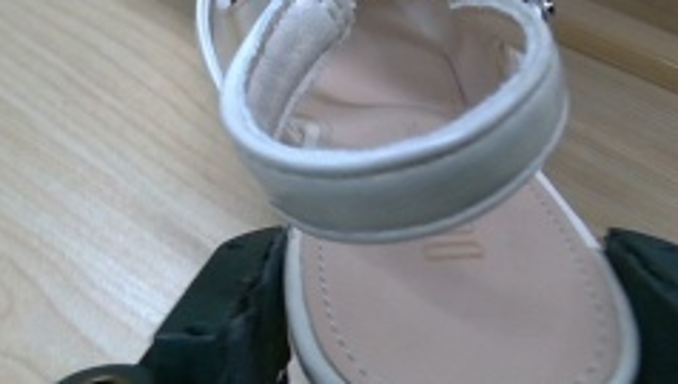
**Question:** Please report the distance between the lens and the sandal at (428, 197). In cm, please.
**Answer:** approx. 7.8 cm

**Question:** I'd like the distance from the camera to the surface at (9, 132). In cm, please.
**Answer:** approx. 20.1 cm

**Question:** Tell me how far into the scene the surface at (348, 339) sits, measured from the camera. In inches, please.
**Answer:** approx. 3.3 in

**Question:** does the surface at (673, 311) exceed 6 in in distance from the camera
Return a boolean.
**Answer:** false

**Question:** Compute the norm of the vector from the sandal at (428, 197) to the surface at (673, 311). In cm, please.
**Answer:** approx. 3.4 cm

